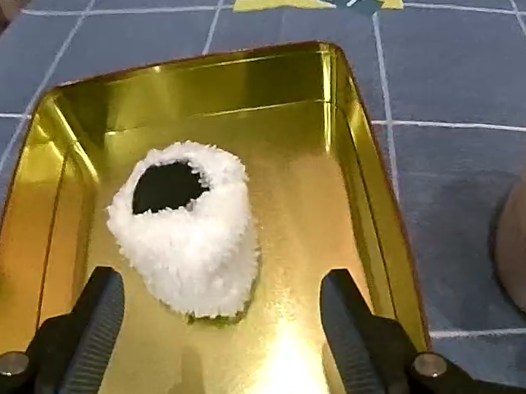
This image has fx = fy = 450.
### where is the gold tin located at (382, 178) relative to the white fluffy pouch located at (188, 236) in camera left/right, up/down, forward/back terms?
right 0.079m, up 0.023m, back 0.006m

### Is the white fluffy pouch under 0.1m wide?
yes

